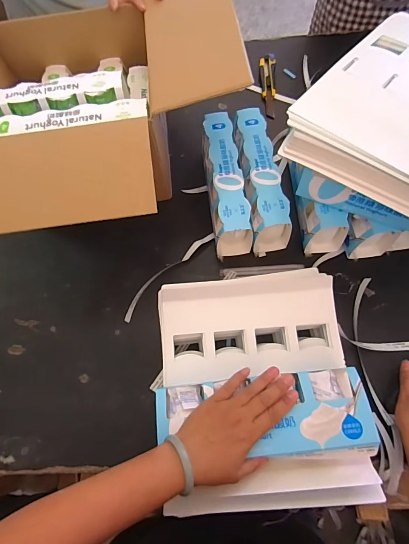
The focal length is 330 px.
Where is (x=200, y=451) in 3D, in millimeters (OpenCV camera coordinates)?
(-4, 199, 363)

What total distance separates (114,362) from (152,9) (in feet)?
2.062

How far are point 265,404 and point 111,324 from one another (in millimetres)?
313

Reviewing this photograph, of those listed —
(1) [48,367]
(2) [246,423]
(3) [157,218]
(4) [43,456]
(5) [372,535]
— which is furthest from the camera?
(5) [372,535]

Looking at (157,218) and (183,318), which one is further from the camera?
(157,218)

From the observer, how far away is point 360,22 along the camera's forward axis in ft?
2.749

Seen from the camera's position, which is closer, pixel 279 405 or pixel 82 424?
pixel 279 405

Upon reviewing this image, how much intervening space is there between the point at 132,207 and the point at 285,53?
0.643m

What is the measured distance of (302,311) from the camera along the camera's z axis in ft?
1.685

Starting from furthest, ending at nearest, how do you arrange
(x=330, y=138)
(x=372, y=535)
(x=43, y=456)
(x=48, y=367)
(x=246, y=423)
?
(x=372, y=535), (x=48, y=367), (x=43, y=456), (x=330, y=138), (x=246, y=423)

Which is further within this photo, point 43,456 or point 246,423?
point 43,456

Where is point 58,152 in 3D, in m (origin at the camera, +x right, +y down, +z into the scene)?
(-0.229, -0.186, 0.511)

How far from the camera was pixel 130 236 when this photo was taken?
0.666 m

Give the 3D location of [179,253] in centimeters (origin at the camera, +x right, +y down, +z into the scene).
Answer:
(-4.9, -3.6, 63.7)

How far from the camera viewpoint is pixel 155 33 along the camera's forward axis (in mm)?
552

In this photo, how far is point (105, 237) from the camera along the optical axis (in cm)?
66.3

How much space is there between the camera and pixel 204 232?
639 mm

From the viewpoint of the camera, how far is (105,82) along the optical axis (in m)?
0.537

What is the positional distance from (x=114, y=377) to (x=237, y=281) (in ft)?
0.873

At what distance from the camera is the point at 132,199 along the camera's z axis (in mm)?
482

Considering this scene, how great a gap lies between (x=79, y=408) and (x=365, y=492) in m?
0.433

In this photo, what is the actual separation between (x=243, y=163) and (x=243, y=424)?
0.458 meters

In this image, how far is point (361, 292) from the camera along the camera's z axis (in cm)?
57.6
